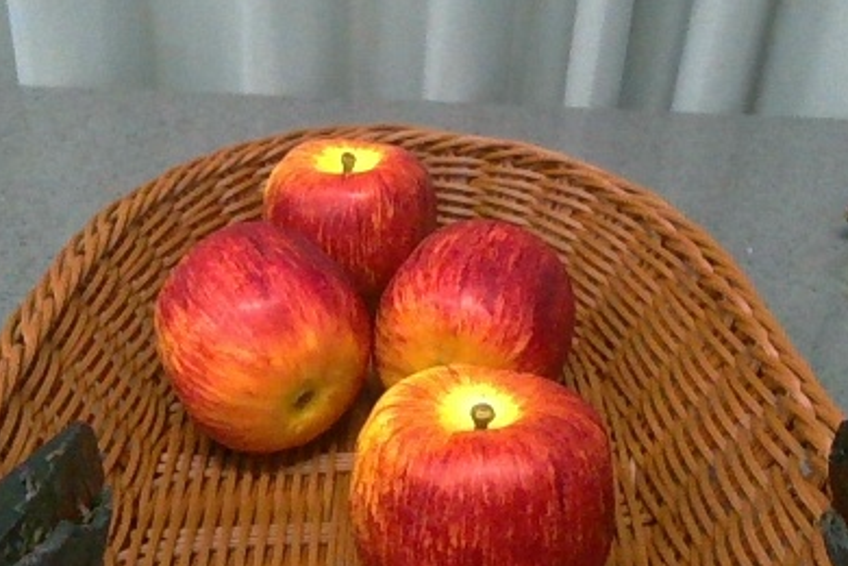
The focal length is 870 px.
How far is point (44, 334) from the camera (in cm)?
25.8
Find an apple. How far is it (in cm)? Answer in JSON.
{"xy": [259, 321], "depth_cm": 26.2}
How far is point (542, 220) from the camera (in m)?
0.373
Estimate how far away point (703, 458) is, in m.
0.267
